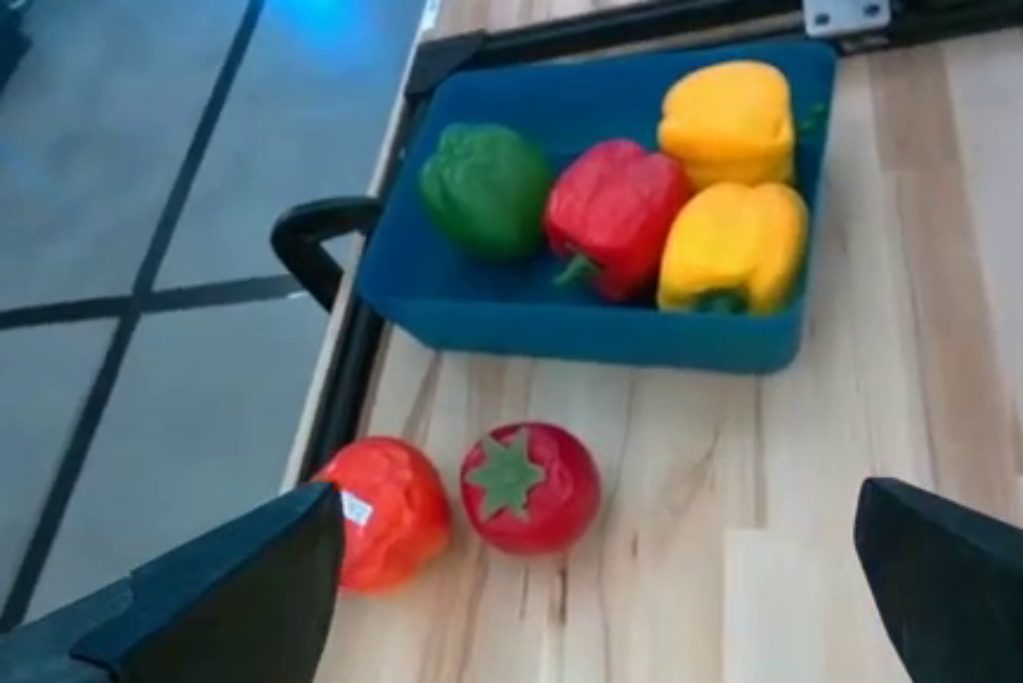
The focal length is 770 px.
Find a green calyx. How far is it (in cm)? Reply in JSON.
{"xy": [509, 473], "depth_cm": 36.0}
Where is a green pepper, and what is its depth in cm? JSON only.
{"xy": [487, 176], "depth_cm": 44.7}
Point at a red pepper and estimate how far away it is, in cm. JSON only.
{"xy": [620, 197], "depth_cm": 41.1}
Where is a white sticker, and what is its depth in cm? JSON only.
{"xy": [362, 518], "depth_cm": 37.8}
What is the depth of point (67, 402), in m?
1.89
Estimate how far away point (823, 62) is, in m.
0.42
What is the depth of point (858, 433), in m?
0.38
